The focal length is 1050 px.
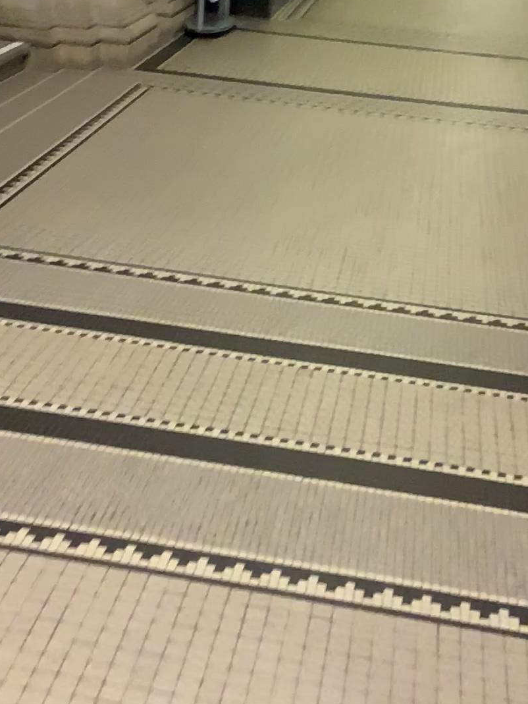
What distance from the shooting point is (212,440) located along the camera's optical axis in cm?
270

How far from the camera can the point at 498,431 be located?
2.85 m

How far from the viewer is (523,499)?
8.41 feet

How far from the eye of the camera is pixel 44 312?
10.8 feet

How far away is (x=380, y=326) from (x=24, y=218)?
1.49m

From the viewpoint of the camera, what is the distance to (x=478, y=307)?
11.7 feet

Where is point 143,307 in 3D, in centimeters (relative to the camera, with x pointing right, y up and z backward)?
(-39, 14, -336)

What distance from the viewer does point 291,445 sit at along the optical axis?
271cm

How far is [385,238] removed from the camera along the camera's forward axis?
4.08m

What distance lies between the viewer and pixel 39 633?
2052 millimetres

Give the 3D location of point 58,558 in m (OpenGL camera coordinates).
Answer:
(-0.43, -0.44, -2.25)

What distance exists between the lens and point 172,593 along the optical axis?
2.18 metres

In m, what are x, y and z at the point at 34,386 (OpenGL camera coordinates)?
(-0.62, -0.09, -2.87)
